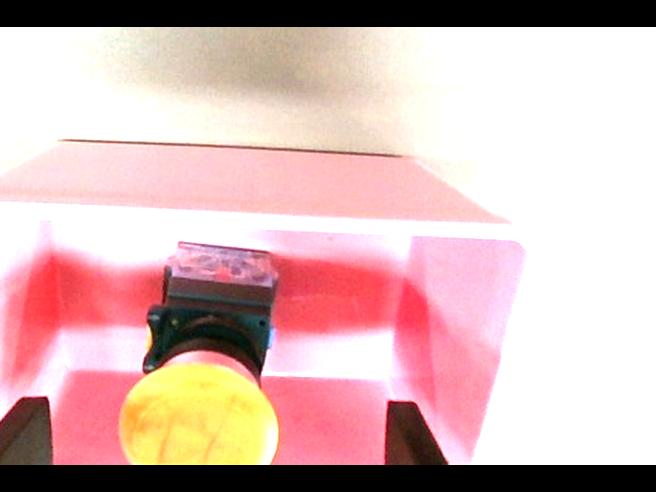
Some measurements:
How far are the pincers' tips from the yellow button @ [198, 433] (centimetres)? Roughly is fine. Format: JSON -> {"estimate_cm": 2}
